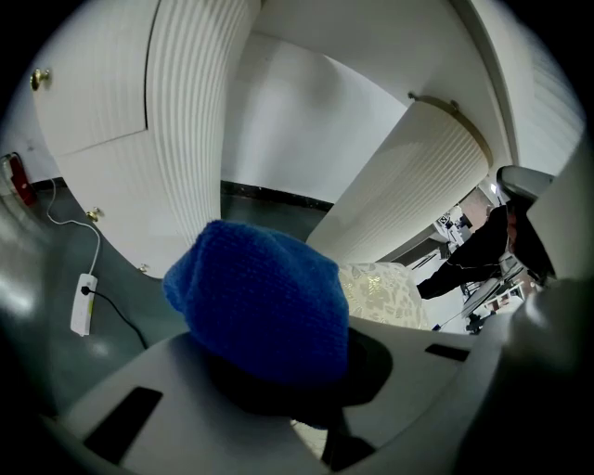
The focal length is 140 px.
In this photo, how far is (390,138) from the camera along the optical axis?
289mm

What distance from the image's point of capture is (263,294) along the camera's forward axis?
67 millimetres

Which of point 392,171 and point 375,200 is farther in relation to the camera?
point 375,200

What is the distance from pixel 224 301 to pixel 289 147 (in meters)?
0.672

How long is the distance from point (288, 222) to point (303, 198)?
7.58 inches

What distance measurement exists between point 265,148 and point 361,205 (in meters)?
0.477

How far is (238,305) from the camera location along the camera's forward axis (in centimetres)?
6.3

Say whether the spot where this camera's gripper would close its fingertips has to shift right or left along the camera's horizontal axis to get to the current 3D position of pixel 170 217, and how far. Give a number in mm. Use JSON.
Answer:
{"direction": "left", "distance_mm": 263}

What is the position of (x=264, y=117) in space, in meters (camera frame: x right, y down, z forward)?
(-0.123, -0.473, 0.440)

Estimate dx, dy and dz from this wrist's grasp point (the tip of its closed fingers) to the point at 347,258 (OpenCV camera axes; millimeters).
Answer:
(178, 20, 380)

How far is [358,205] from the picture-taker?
0.391m

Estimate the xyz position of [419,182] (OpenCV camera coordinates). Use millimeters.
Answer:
(282, -129, 249)

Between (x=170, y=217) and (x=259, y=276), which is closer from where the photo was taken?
(x=259, y=276)

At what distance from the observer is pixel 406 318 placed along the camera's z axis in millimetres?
152

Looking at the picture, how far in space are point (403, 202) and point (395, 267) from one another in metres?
0.186

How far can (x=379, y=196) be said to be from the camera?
0.334 meters

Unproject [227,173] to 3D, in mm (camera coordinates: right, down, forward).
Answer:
(-336, -316, 612)

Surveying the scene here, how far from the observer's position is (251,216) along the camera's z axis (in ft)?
2.299

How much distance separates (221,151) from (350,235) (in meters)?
0.453

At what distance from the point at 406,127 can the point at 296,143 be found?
0.446m

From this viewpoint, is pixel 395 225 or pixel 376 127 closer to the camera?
pixel 395 225

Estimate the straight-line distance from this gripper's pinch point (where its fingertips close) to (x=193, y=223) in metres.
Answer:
0.339

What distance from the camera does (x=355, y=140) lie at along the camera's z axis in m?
0.574

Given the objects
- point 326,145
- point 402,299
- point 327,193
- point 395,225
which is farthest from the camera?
point 327,193

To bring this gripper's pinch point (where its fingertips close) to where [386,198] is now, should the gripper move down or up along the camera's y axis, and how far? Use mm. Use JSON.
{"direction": "up", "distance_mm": 155}

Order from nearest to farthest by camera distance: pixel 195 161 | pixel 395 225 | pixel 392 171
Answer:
pixel 195 161
pixel 392 171
pixel 395 225

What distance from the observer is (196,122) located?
15.5cm
